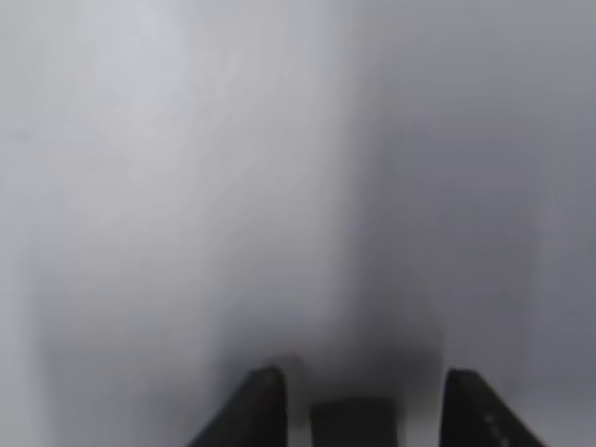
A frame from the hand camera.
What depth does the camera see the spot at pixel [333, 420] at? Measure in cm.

Roughly 12.5 centimeters from the viewpoint.

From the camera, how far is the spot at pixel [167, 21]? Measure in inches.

The depth is 4.2 inches.

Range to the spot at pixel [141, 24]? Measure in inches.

Close to 4.2 inches.

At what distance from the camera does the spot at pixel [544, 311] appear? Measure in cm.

Roughly 12.0 centimeters from the viewpoint.

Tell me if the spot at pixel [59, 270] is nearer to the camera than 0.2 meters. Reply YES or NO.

YES

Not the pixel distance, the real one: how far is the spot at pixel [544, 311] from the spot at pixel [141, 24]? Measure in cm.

Best guess: 8.4 centimeters.

